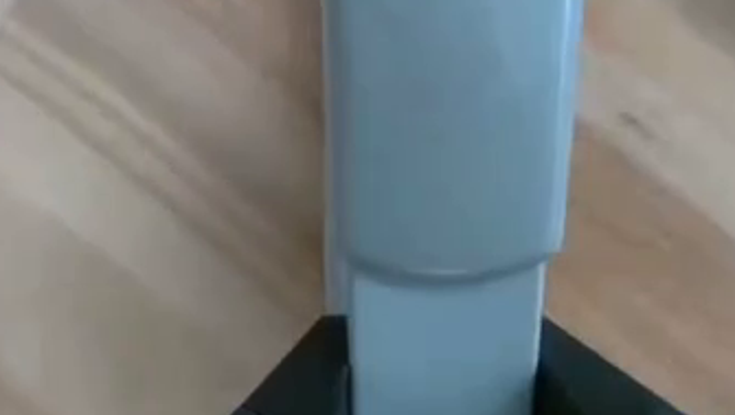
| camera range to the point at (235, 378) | 148 millimeters |
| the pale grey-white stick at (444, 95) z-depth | 74 millimeters |
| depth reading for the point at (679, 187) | 135 millimeters |
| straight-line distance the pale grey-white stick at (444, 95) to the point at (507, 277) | 22 millimeters |
